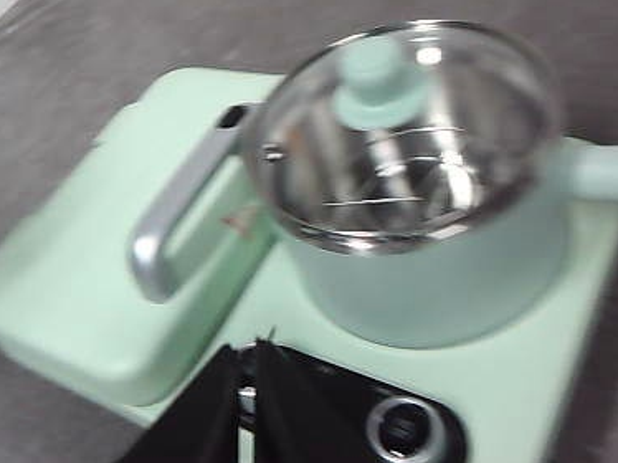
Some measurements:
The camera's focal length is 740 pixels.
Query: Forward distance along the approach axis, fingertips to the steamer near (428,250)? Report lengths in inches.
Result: Approximately 8 in
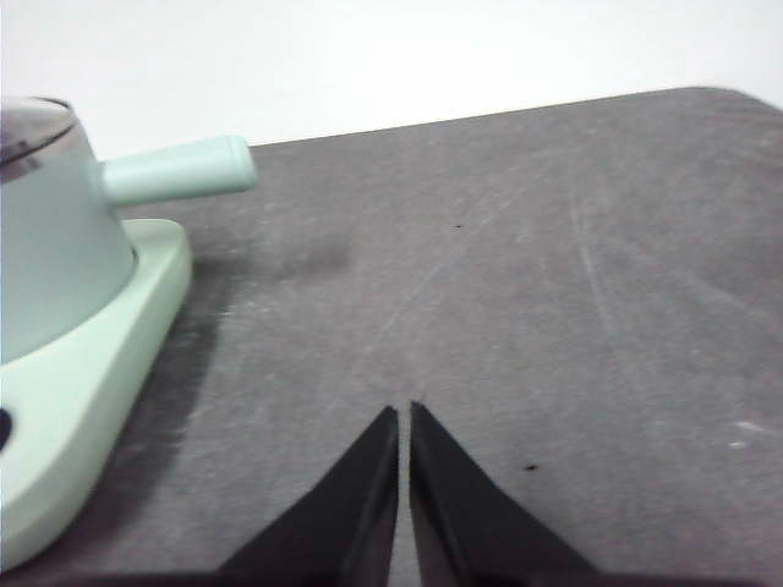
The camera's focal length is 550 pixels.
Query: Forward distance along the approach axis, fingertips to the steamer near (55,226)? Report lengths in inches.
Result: Approximately 6 in
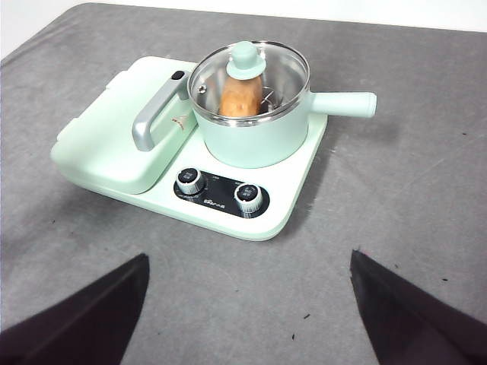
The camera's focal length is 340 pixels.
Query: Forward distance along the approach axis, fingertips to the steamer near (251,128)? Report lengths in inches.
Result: Approximately 12 in
